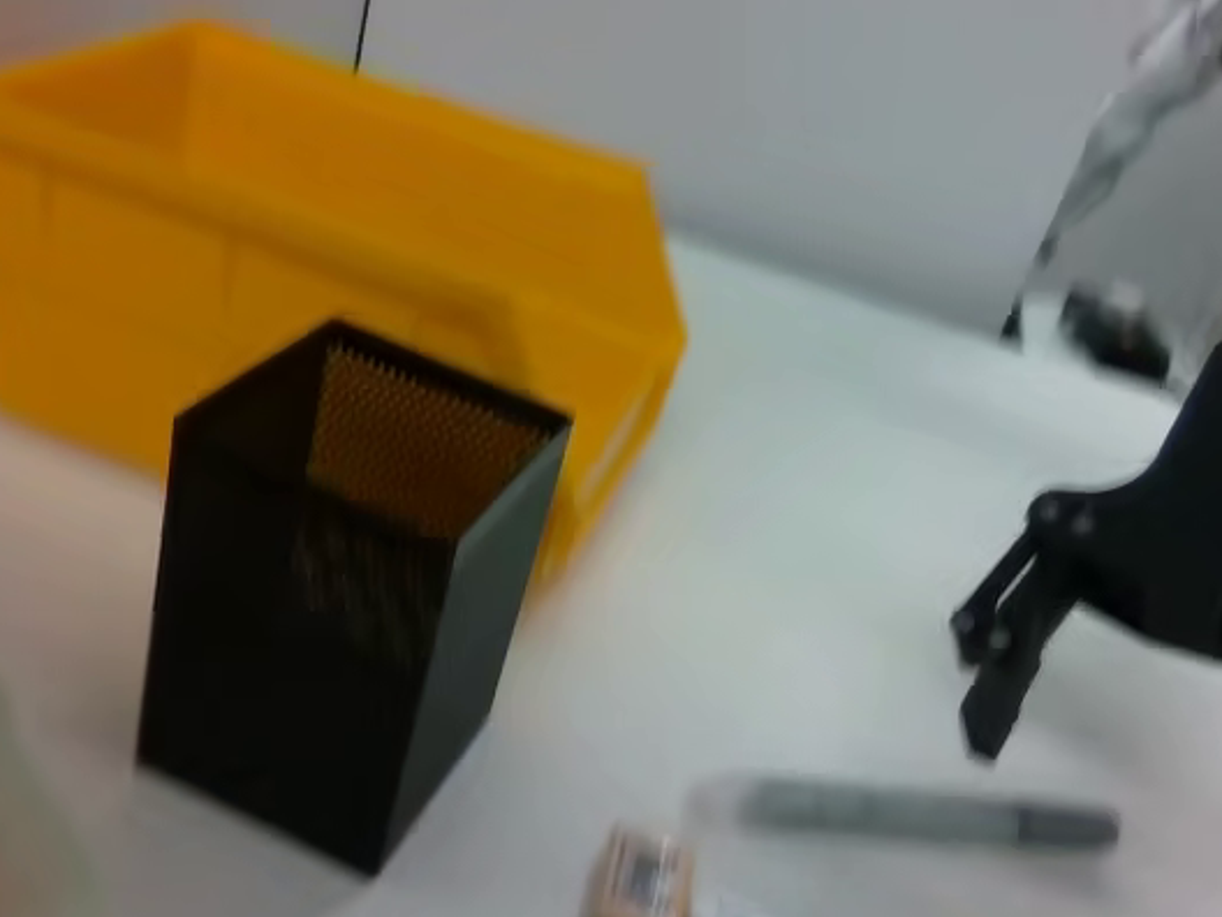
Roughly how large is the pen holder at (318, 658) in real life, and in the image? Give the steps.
True span ≈ 12.5 cm
Edge pixels: (256, 818), (399, 348)
Apparent span = √((399 − 256)² + (818 − 348)²) = 491 px
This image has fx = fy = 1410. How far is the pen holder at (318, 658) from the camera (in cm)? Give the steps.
Distance = focal length × true span / apparent span = 1410 × 12.5 / 491 = 35.9 cm
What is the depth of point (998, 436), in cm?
65.8
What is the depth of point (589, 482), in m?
0.43
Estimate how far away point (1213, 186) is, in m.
2.34
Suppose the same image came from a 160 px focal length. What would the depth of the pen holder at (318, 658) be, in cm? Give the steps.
Distance = focal length × true span / apparent span = 160 × 12.5 / 491 = 4.1 cm
